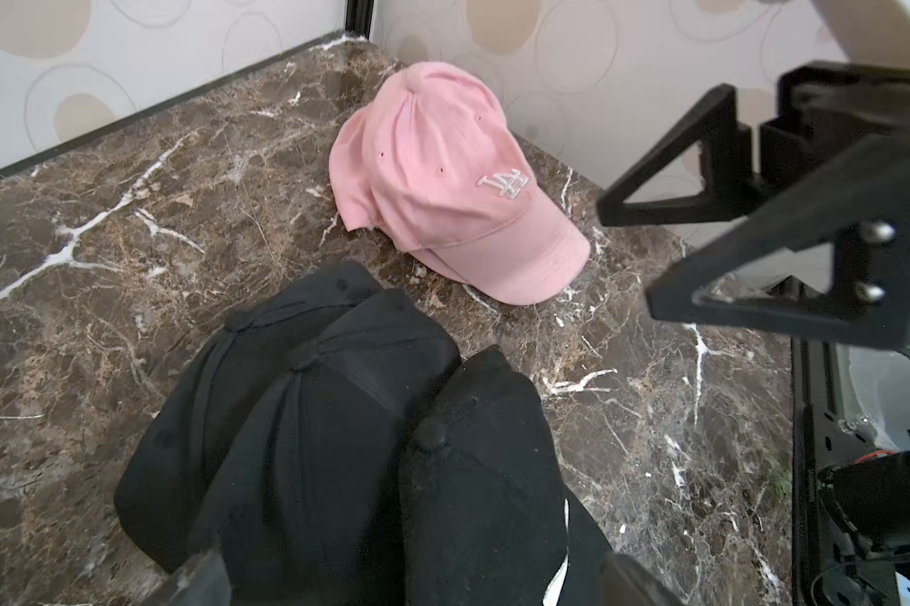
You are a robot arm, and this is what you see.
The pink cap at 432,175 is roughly 14.4 cm across.
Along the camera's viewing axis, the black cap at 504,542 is 16.5 cm out.
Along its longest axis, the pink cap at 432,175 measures 21.6 cm.
